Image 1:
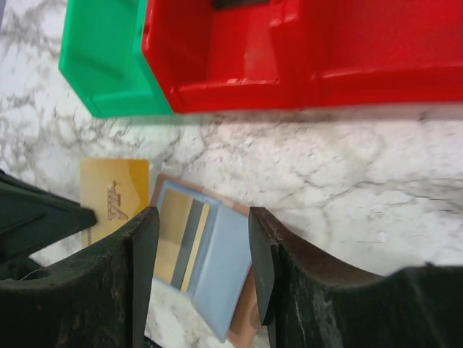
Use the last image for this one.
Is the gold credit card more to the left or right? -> left
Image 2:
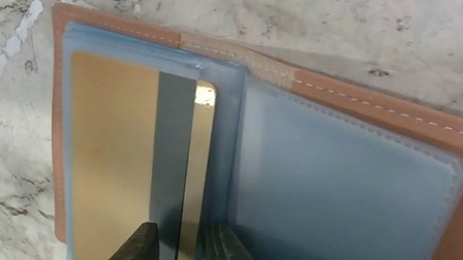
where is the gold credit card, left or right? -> left
